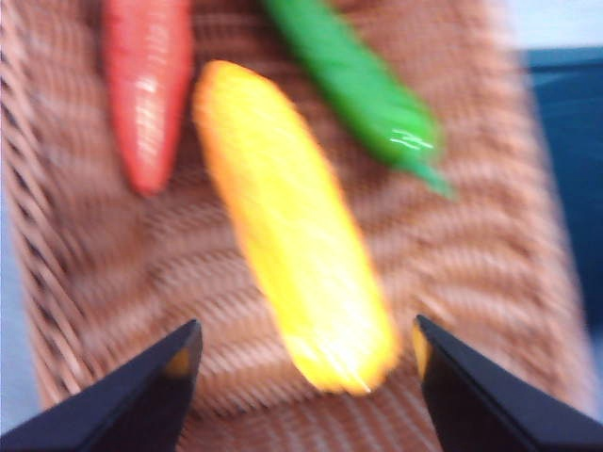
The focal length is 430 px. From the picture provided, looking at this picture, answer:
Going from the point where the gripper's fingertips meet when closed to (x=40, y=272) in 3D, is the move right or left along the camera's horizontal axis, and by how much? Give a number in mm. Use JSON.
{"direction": "left", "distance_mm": 91}

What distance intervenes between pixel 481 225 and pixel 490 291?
0.102ft

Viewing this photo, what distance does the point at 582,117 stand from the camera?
0.866ft

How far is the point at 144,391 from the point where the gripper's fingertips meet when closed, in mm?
49

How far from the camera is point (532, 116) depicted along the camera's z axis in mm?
256

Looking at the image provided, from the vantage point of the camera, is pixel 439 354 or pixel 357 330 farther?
pixel 357 330

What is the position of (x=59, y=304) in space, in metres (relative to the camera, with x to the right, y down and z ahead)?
(-0.085, 0.027, 0.147)

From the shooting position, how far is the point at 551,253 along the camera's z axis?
0.605 feet

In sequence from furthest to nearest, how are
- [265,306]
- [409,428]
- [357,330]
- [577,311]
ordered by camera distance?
[577,311], [265,306], [409,428], [357,330]

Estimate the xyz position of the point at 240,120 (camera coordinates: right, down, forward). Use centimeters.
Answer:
(-2.8, -4.4, 17.8)

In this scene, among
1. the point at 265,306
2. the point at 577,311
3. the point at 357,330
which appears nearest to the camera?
the point at 357,330

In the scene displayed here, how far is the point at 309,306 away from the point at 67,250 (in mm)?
88

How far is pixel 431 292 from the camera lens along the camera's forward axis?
223 mm

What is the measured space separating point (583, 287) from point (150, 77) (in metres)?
0.256

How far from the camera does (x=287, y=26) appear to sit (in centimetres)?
20.8

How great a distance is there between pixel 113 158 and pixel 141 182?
0.015 meters

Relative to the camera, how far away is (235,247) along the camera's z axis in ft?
0.693

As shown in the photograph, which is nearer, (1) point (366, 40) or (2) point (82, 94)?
(2) point (82, 94)

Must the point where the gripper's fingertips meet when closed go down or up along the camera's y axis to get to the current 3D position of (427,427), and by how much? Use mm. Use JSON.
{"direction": "down", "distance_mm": 59}

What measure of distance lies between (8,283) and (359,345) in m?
0.167

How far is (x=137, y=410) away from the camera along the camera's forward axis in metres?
0.085

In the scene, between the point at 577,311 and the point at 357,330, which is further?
the point at 577,311

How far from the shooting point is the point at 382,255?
0.225 meters

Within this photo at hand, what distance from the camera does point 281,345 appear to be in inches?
8.32

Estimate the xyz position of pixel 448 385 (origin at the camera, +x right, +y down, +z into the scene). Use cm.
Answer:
(3.1, 3.6, 9.6)

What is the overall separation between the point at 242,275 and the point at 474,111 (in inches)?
5.28

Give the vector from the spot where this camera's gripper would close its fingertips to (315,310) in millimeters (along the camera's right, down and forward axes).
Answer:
(2, 2, 40)
